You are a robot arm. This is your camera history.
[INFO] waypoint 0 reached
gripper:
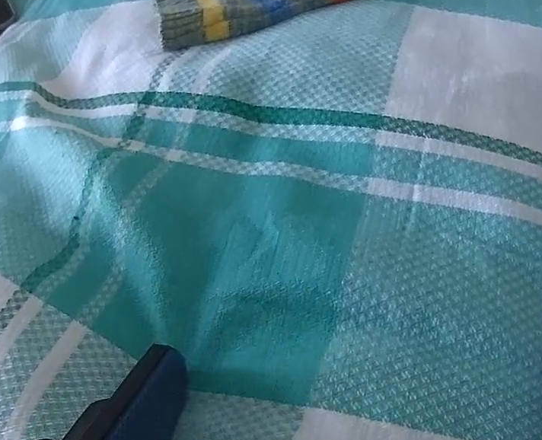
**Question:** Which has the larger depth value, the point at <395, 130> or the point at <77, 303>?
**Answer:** The point at <395, 130>

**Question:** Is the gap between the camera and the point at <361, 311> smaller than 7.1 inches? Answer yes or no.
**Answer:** Yes

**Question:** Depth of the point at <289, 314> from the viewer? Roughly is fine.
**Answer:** 4 inches

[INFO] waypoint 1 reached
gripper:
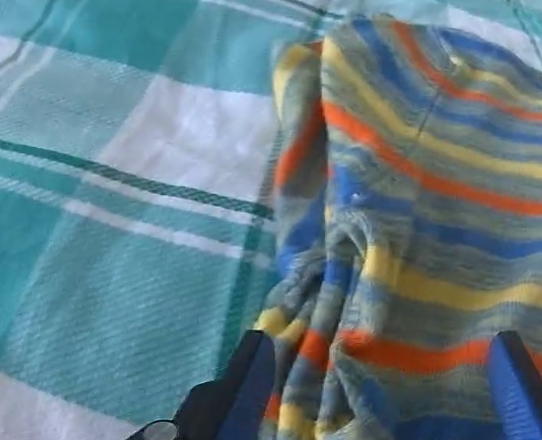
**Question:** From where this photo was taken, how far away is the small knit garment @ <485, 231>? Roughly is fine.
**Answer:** 7 inches

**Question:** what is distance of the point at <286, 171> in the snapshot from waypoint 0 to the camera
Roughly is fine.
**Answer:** 6 inches

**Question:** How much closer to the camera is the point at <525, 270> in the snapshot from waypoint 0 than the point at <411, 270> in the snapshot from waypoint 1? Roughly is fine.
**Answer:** 2 inches

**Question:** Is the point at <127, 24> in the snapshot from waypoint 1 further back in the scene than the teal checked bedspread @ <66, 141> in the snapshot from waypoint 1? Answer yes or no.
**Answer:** Yes

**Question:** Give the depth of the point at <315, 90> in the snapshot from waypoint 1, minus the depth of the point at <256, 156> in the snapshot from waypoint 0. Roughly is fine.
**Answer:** 3 inches

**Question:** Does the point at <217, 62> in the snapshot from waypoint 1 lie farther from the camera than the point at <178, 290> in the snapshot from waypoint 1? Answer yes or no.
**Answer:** Yes

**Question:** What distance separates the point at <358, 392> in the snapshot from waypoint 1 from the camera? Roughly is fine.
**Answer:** 5 inches

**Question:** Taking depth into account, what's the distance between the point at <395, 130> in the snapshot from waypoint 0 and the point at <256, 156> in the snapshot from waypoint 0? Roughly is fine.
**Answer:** 2 inches

